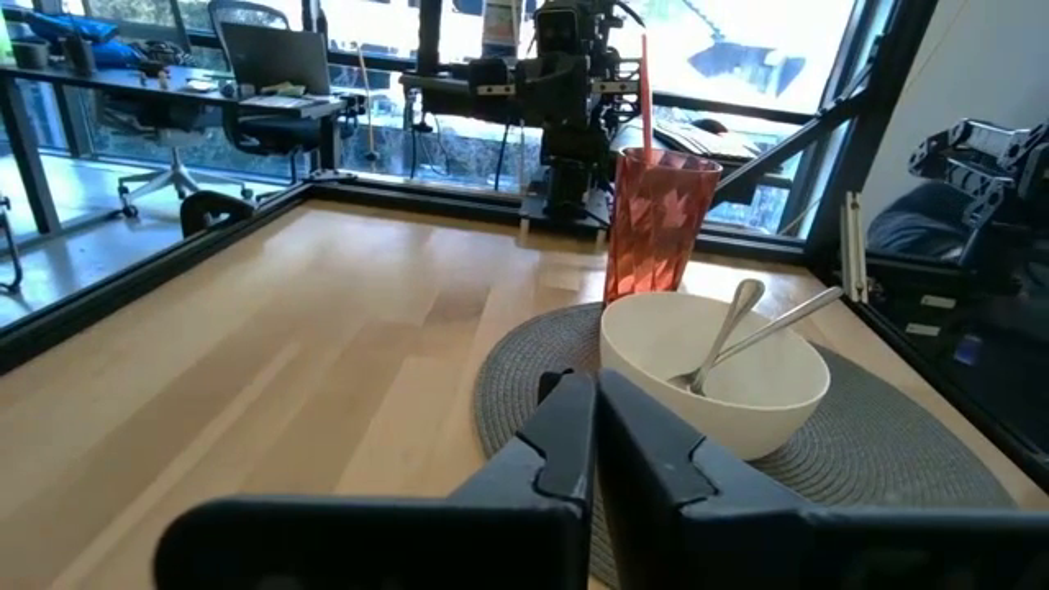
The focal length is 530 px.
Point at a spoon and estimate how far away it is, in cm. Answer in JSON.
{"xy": [738, 313], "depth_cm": 40.4}
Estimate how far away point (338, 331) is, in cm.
44.3
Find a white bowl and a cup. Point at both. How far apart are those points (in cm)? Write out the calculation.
White bowl: pixel (766, 385), depth ≈ 39.5 cm
Cup: pixel (664, 186), depth ≈ 45.8 cm
Gap in the image plane ≈ 17.4 cm
Depth gap = 45.8 - 39.5 = 6.3 cm
Total distance = √(gap in the image plane² + depth gap²) = √(17.4² + 6.3²) = 18.5 cm
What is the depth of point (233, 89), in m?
1.899
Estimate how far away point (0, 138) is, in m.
2.565
